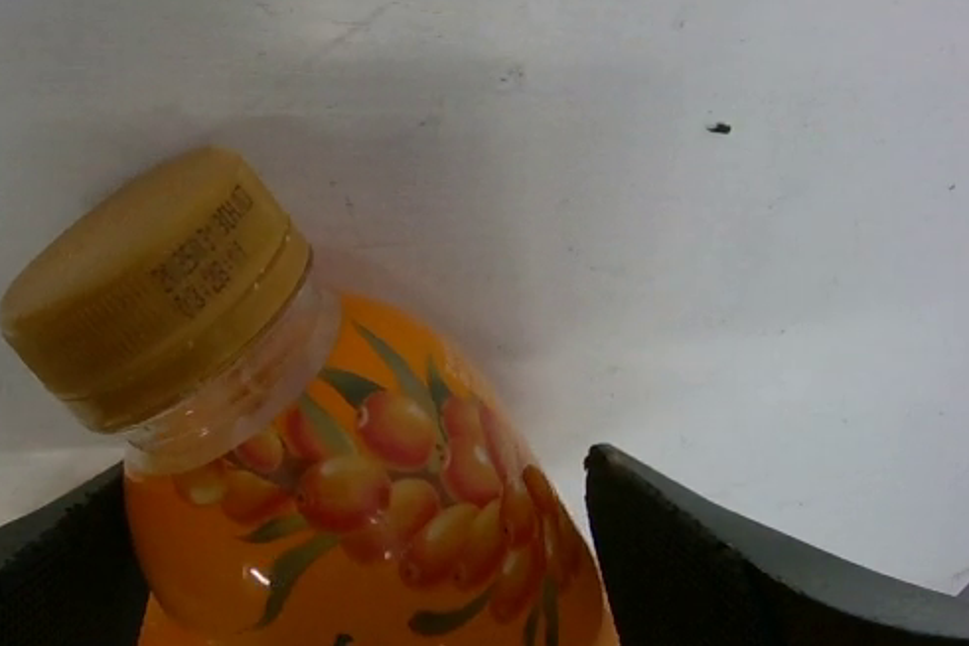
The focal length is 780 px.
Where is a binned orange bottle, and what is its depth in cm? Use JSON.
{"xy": [344, 516], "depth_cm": 9.7}
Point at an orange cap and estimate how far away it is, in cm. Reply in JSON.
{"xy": [152, 293], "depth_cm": 8.9}
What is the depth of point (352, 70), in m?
0.118
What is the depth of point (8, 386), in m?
0.138
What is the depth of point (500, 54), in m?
0.122
